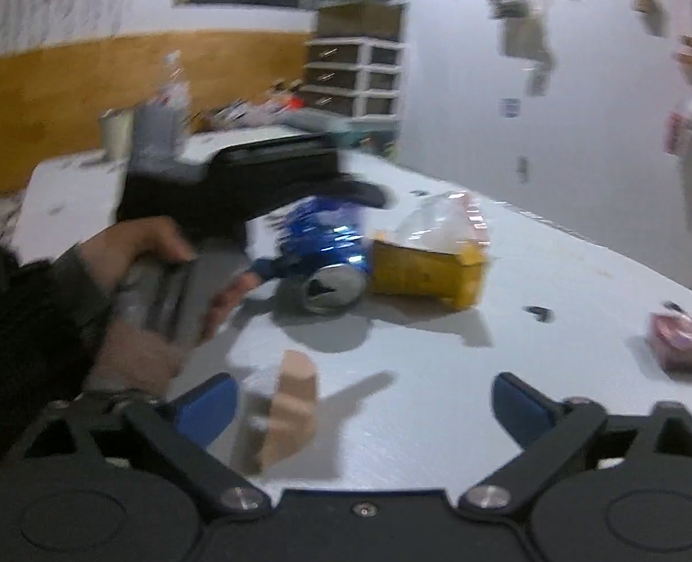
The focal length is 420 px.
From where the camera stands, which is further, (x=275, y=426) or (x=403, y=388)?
(x=403, y=388)

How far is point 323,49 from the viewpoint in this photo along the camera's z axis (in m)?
1.38

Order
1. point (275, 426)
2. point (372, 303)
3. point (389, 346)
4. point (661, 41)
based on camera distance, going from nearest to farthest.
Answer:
point (275, 426), point (389, 346), point (372, 303), point (661, 41)

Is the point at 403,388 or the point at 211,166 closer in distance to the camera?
the point at 211,166

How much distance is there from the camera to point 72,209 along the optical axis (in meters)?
0.55

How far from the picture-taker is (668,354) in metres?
0.28

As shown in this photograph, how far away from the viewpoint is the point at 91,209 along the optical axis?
1.809 ft

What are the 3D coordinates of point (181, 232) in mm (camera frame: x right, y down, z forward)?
(-97, -28, 234)

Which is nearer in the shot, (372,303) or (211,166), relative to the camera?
(211,166)

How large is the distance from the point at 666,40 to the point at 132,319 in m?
1.15

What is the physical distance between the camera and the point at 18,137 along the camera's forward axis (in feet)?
3.71

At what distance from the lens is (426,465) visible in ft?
0.71

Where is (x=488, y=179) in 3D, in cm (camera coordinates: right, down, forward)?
(44.7, -32.2, 125.1)

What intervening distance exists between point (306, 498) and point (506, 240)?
50.8cm

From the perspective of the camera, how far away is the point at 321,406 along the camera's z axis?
0.838ft

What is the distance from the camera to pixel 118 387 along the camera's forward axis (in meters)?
0.18

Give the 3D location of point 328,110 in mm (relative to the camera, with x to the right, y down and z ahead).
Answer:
(-68, -620, 1444)

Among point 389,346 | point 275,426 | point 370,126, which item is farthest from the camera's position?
point 370,126

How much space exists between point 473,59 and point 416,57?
254mm

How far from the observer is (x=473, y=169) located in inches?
50.75

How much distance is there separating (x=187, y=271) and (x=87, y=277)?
6.0 cm

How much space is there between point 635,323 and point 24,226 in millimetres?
787

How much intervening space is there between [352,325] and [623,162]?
946 millimetres
